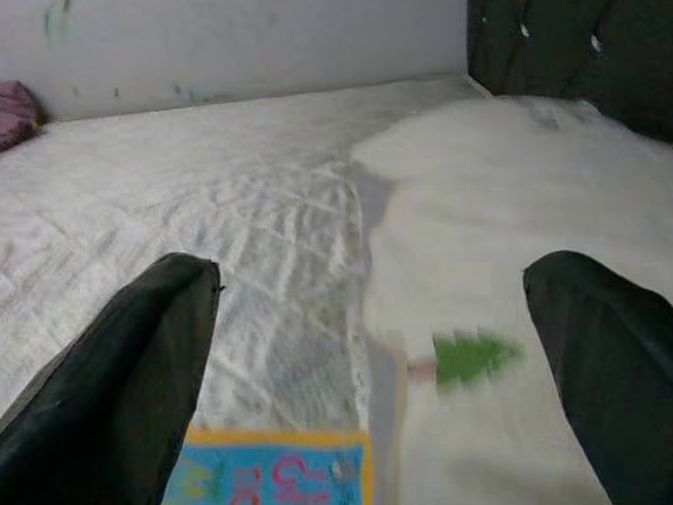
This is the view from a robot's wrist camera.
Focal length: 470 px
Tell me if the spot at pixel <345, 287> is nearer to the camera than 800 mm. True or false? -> true
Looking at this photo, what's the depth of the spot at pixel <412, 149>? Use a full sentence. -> The distance from the camera to the spot at pixel <412, 149> comes out to 464 mm.
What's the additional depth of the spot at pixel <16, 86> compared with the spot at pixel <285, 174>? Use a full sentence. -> The depth of the spot at pixel <16, 86> exceeds that of the spot at pixel <285, 174> by 508 mm.
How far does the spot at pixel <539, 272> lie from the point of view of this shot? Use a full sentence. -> From the viewpoint of this photo, the spot at pixel <539, 272> is 101 mm away.
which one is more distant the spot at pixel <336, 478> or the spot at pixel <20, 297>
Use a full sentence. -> Of the spot at pixel <336, 478> and the spot at pixel <20, 297>, the one farther from the camera is the spot at pixel <20, 297>.
